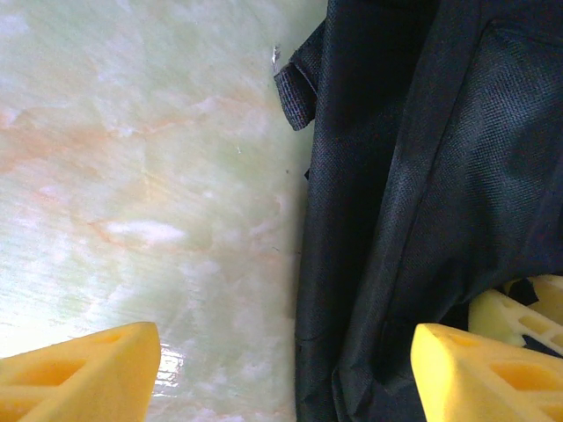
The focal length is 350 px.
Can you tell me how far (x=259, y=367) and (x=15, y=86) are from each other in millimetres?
168

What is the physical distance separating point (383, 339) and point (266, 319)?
0.061m

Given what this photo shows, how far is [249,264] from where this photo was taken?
16.9 centimetres

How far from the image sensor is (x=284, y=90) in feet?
0.492

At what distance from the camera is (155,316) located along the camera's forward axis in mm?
145

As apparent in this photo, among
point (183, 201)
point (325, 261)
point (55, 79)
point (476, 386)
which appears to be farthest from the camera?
point (325, 261)

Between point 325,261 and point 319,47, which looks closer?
point 319,47

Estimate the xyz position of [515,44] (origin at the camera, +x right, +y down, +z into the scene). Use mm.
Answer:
(87, -62, 127)

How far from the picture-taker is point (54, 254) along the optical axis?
11.6 cm

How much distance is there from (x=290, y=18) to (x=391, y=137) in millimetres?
67

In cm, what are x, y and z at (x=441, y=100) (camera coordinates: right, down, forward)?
(6.0, -4.2, 13.0)

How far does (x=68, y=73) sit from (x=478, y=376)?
0.438ft

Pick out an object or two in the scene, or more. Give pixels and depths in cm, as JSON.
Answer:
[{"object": "bare table", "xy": [132, 176], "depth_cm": 12.5}]

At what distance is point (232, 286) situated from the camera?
0.546ft

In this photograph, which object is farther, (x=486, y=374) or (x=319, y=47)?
(x=319, y=47)

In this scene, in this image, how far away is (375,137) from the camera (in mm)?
145

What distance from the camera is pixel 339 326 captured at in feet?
0.601

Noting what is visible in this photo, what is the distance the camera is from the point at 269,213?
0.169 meters
